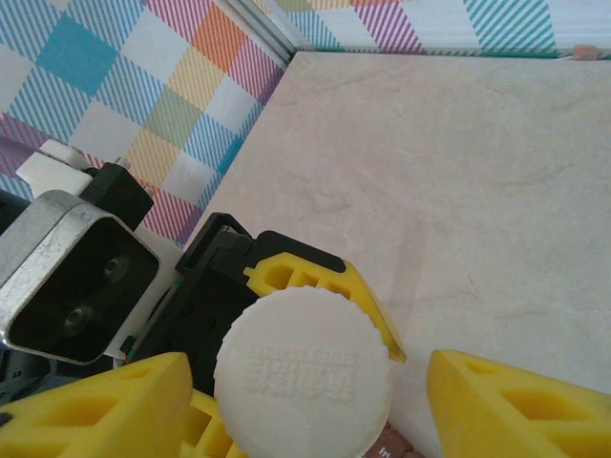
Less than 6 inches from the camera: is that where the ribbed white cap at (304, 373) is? Yes
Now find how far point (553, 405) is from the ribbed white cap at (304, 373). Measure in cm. About 4.8 centimeters
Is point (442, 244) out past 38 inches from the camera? No
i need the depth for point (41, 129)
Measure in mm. About 590 millimeters
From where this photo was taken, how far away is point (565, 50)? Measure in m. About 0.402 meters
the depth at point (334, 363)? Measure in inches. About 3.2 inches
